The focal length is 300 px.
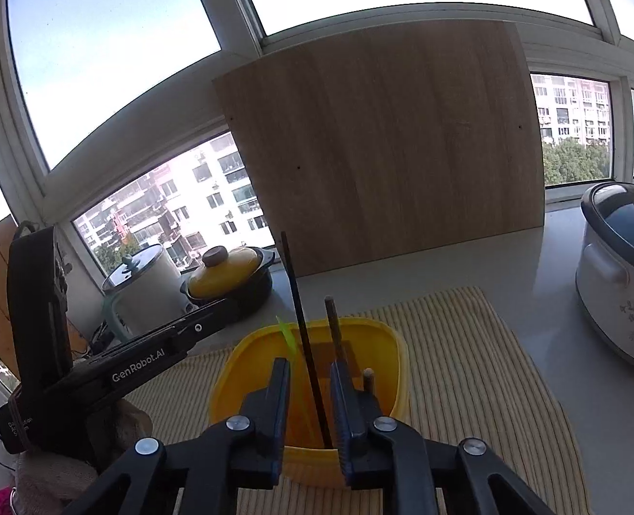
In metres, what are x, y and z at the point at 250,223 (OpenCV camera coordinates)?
(-0.151, -0.079, 0.666)

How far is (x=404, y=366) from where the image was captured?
0.181 metres

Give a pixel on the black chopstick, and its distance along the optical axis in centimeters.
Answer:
(301, 320), 23.8 centimeters

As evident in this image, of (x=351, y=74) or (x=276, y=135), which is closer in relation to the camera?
(x=351, y=74)

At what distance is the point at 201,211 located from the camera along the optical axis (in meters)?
0.653

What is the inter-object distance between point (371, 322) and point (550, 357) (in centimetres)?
25.8

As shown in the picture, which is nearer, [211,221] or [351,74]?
[351,74]

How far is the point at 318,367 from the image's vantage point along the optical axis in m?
0.249

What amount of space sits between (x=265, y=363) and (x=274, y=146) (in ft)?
1.183

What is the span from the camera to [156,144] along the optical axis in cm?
50.1

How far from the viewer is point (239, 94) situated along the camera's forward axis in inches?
17.08

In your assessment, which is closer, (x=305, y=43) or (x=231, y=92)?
(x=305, y=43)

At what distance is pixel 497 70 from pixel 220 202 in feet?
2.062

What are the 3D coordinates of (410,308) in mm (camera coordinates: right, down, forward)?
(137, 72, 413)

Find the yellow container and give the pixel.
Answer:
[394, 363]

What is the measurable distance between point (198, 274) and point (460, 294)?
17.82 inches

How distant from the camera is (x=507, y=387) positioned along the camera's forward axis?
259mm

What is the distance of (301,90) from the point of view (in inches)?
16.80

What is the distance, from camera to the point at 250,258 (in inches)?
20.65
